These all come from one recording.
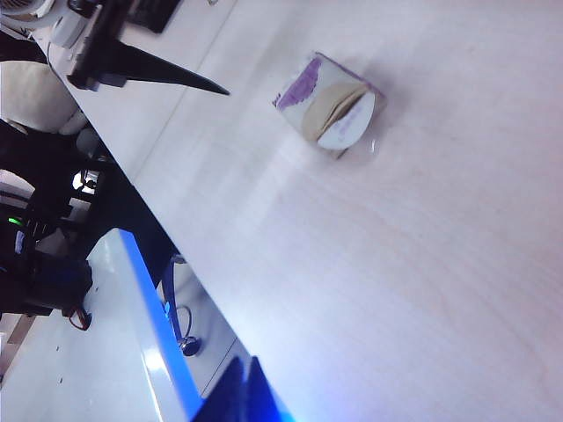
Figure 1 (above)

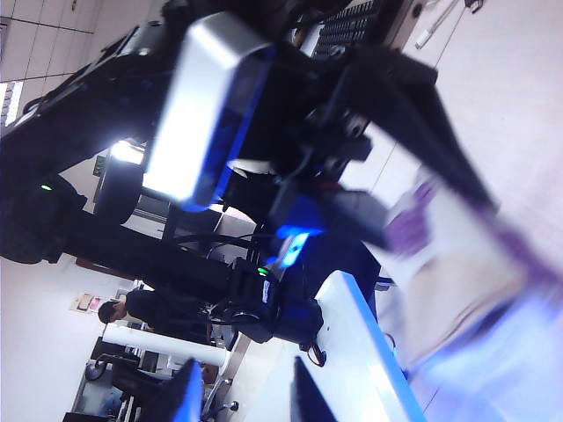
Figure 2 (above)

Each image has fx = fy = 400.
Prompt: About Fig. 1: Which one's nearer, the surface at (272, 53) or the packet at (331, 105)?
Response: The packet at (331, 105).

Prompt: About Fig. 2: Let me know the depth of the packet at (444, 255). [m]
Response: 0.137 m.

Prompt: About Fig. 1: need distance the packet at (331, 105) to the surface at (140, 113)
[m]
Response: 0.416 m.

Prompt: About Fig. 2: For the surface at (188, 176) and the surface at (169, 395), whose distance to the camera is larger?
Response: The surface at (188, 176).

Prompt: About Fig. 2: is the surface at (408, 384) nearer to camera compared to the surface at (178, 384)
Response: No.

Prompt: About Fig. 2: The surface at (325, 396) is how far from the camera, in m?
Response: 0.465 m.

